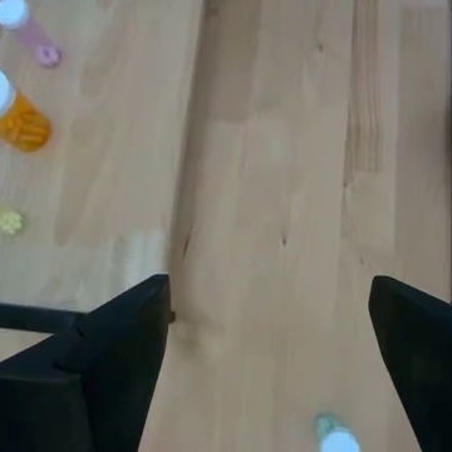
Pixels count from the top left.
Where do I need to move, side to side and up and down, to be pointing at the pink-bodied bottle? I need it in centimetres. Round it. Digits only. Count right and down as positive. [-18, -10]
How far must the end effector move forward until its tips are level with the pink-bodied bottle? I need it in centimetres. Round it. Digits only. 26
